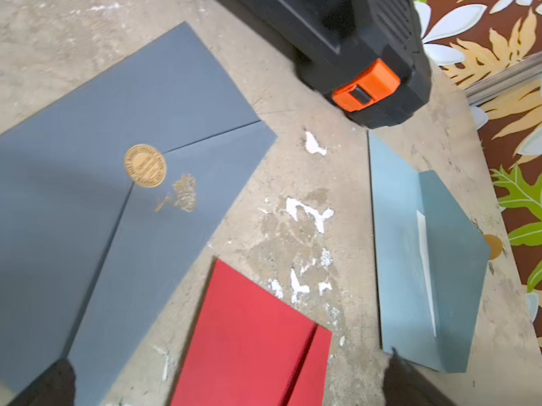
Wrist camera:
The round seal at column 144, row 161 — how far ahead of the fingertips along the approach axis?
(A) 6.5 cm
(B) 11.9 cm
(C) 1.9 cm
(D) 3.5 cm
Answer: B
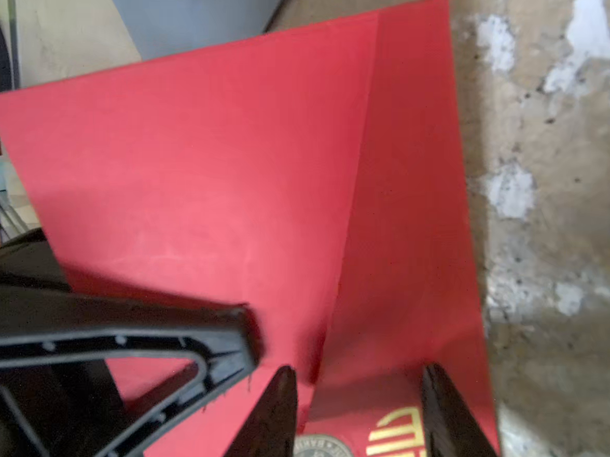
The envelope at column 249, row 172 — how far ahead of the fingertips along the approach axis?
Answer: 1.7 cm.
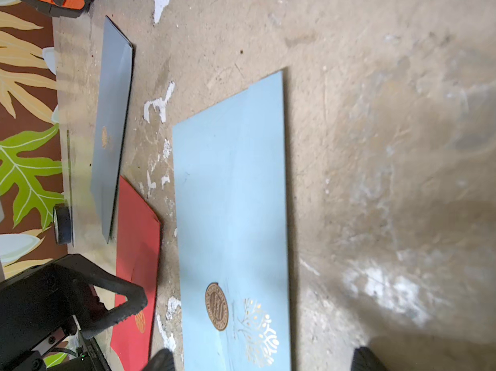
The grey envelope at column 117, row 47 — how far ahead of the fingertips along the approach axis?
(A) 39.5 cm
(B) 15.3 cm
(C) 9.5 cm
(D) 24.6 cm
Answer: D
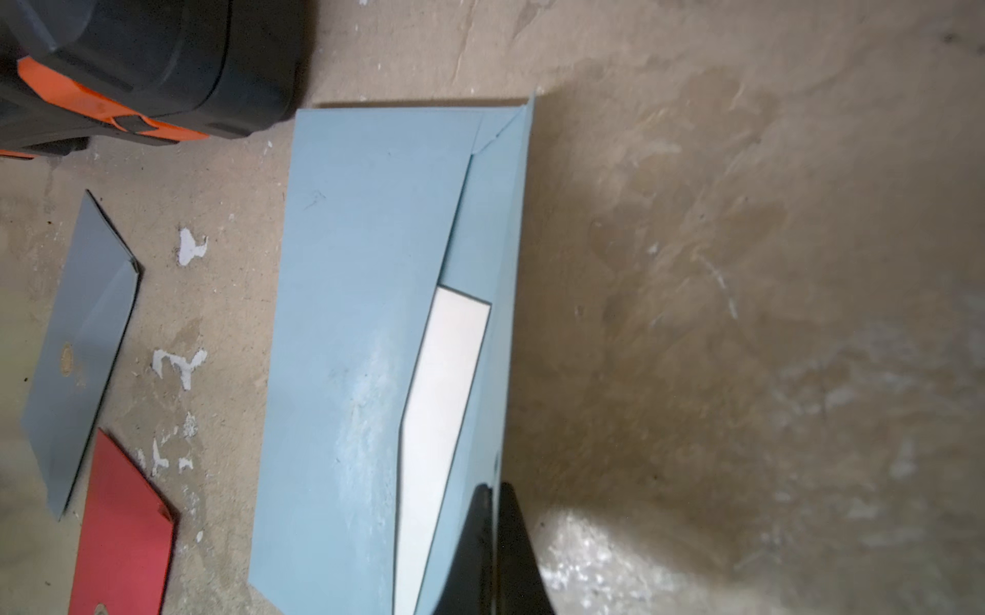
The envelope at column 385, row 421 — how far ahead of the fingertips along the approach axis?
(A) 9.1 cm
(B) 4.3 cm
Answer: B
